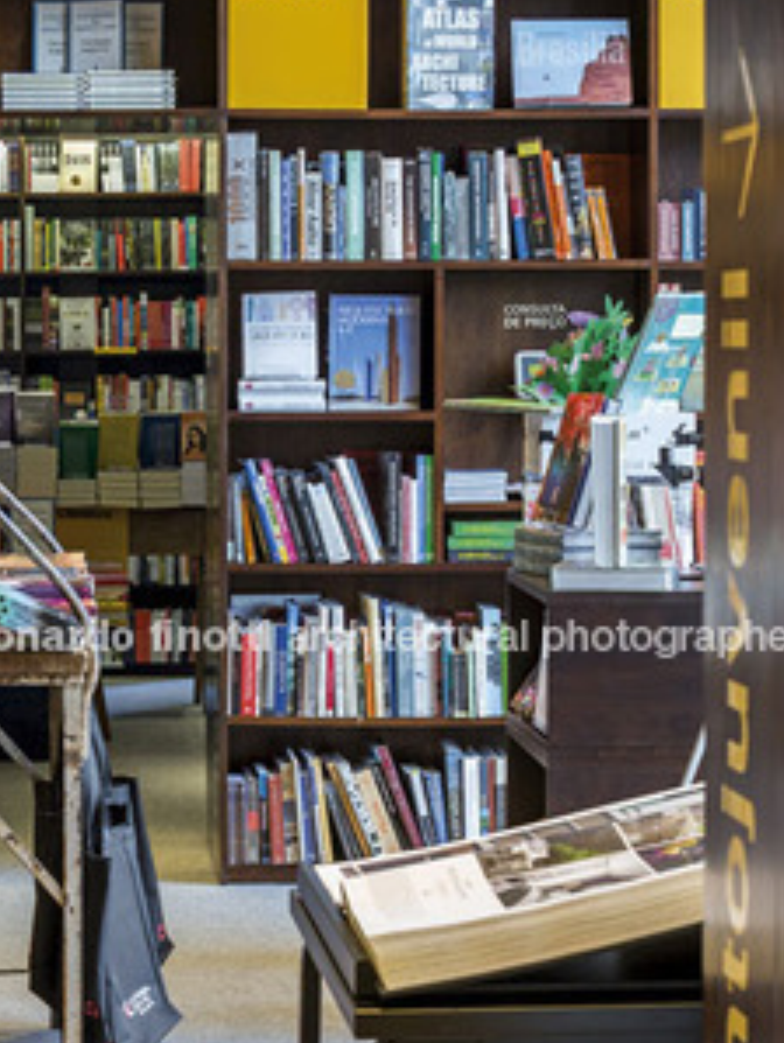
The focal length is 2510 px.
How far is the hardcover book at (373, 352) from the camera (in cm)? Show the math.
Opposite edges: (373, 294), (373, 410)
True size ≈ 32.2 cm
Apparent size = 410 − 294 = 116 px
Distance = focal length × true size / apparent size = 2510 × 32.2 / 116 = 696.7 cm
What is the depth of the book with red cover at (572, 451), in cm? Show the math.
Opposite edges: (589, 392), (551, 523)
True size ≈ 26.8 cm
Apparent size = √((589 − 551)² + (523 − 392)²) = 136 px
Distance = focal length × true size / apparent size = 2510 × 26.8 / 136 = 494.6 cm
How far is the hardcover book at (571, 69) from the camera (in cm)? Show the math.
Opposite edges: (510, 65), (631, 65)
True size ≈ 33.2 cm
Apparent size = 631 − 510 = 121 px
Distance = focal length × true size / apparent size = 2510 × 33.2 / 121 = 688.7 cm
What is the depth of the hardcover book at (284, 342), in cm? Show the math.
Opposite edges: (279, 291), (279, 382)
True size ≈ 25.2 cm
Apparent size = 382 − 291 = 91 px
Distance = focal length × true size / apparent size = 2510 × 25.2 / 91 = 695.1 cm
